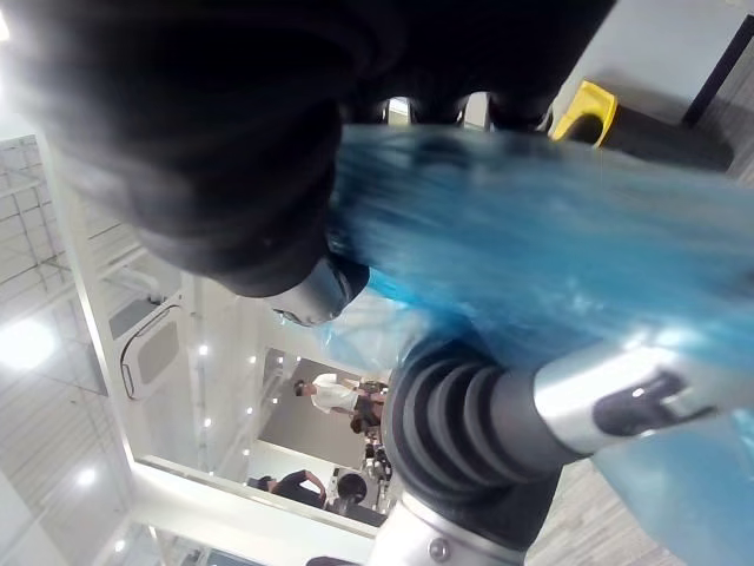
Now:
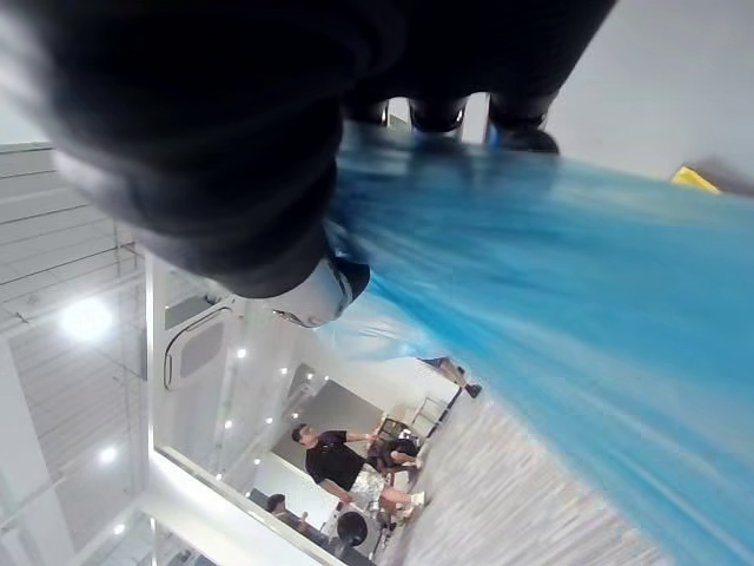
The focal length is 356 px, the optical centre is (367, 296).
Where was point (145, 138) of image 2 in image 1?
on the gripper
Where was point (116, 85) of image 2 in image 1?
on the gripper
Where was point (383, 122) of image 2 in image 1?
on the gripper
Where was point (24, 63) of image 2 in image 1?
on the gripper
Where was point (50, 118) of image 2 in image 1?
on the gripper
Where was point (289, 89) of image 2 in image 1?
on the gripper
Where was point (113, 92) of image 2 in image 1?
on the gripper
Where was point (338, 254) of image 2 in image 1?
on the gripper
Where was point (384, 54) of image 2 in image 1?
on the gripper
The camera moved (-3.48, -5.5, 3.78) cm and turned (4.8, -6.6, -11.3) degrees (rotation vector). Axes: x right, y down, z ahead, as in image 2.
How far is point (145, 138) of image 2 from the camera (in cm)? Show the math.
Match in image 1: it moves with the camera, so can't triangulate
Estimated depth: about 4.2 cm
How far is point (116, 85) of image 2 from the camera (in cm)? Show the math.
Match in image 1: it moves with the camera, so can't triangulate
Estimated depth: about 3.9 cm
